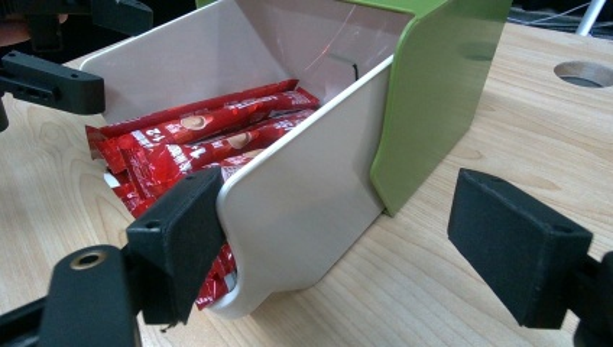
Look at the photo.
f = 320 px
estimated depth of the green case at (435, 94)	16.5 cm.
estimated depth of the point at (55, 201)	25.4 cm.
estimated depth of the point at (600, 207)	19.7 cm.
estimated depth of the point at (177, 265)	6.6 cm.
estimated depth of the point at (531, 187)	21.4 cm.
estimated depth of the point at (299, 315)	17.1 cm.
